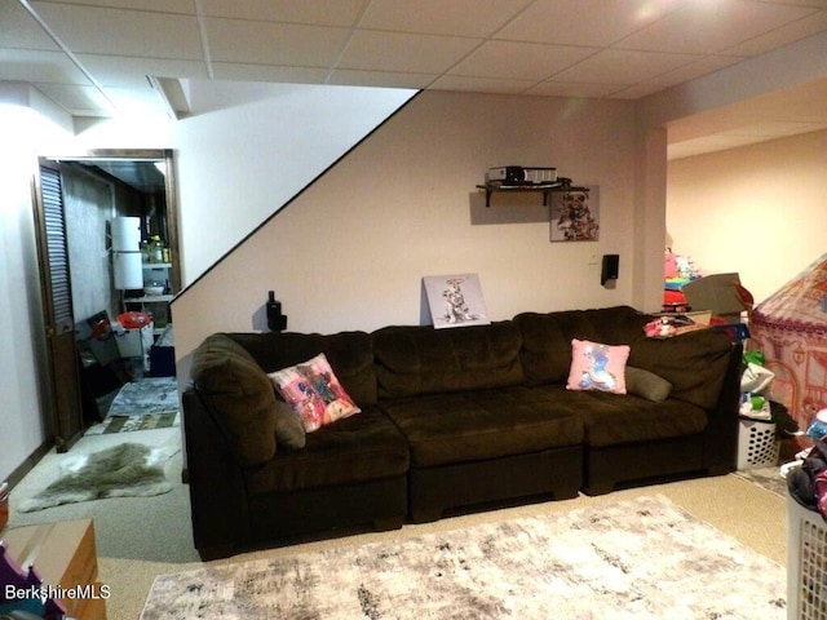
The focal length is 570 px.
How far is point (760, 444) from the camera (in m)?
3.327
